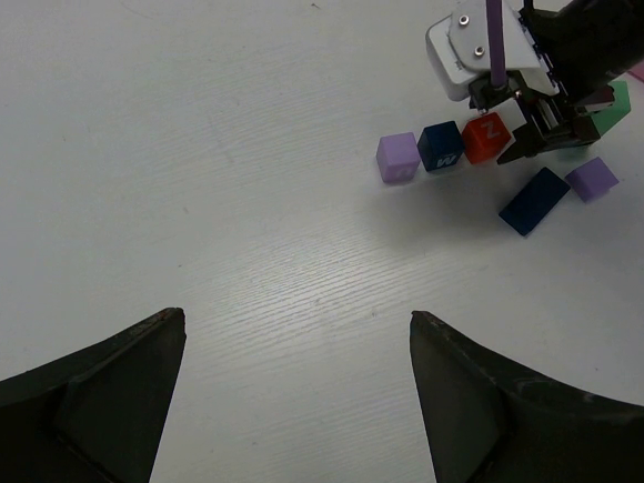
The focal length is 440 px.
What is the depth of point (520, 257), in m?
0.382
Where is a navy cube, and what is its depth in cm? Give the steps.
Position in the image: (441, 144)
Endpoints: (435, 126), (446, 166)
Size in pixels = √((446 - 435)² + (166 - 126)²) = 41 px
Real size ≈ 3.8 cm
Distance = focal length × real size / size in pixels = 440 × 3.8 / 41 = 40.8 cm
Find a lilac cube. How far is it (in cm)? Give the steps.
Position in the image: (399, 156)
Endpoints: (394, 136), (403, 181)
Size in pixels = √((403 - 394)² + (181 - 136)²) = 46 px
Real size ≈ 4.2 cm
Distance = focal length × real size / size in pixels = 440 × 4.2 / 46 = 40.2 cm
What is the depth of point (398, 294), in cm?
37.4
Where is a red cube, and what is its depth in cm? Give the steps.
Position in the image: (485, 136)
Endpoints: (477, 119), (493, 157)
Size in pixels = √((493 - 477)² + (157 - 119)²) = 41 px
Real size ≈ 3.7 cm
Distance = focal length × real size / size in pixels = 440 × 3.7 / 41 = 39.7 cm
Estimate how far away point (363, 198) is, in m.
0.398
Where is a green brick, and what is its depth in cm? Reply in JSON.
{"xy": [605, 119], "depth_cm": 36.3}
